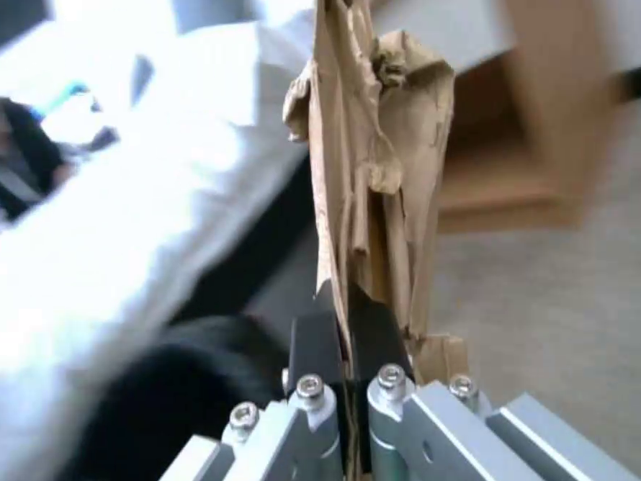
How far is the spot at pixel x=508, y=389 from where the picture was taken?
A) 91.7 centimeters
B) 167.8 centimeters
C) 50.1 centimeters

C)

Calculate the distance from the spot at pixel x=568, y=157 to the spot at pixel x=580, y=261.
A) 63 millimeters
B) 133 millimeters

B)

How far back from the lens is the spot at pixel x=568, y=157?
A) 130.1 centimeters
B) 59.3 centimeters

B)

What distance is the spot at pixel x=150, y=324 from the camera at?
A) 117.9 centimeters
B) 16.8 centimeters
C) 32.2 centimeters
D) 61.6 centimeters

D)

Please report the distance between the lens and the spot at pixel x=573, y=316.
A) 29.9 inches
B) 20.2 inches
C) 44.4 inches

B)

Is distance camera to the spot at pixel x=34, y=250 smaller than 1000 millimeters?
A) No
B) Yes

B)

